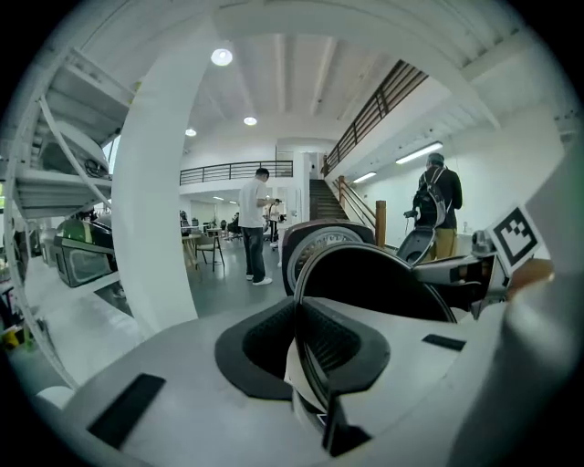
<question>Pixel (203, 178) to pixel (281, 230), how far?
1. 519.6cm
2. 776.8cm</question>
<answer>1.</answer>
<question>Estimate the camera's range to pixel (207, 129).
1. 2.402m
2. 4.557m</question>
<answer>2.</answer>
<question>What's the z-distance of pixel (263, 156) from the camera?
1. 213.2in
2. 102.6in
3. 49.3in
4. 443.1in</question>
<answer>1.</answer>
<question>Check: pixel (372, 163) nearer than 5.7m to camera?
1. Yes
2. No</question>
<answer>1.</answer>
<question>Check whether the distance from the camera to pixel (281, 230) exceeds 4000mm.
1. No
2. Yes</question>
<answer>1.</answer>
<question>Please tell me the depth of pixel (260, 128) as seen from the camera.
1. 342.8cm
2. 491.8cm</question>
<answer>2.</answer>
